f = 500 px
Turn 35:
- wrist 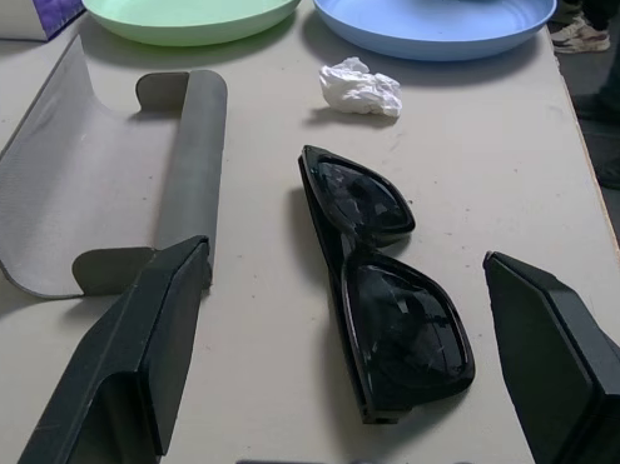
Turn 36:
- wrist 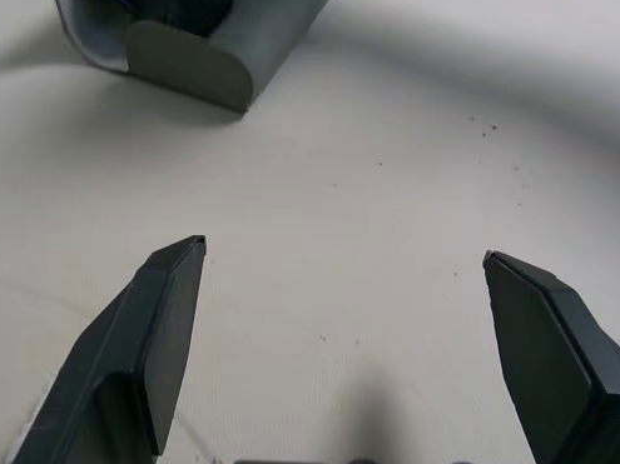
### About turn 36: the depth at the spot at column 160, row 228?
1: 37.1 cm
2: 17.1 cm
2

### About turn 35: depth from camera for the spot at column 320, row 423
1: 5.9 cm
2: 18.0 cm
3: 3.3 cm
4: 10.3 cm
2

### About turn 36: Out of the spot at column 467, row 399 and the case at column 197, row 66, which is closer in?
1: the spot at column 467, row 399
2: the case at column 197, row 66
1

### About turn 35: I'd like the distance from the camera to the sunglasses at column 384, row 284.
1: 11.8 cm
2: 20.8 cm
2

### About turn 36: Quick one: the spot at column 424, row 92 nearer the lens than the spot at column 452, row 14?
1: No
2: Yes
2

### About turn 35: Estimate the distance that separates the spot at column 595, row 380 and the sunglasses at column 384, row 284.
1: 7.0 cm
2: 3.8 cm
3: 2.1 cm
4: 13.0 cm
4

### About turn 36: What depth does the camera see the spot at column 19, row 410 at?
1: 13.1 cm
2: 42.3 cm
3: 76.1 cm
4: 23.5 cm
1

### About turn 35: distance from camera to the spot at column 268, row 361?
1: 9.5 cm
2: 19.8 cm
2

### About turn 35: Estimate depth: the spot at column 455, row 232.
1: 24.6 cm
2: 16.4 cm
1

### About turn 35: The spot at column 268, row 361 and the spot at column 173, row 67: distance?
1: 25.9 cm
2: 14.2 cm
1

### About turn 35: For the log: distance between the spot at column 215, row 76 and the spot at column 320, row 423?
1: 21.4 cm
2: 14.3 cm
1

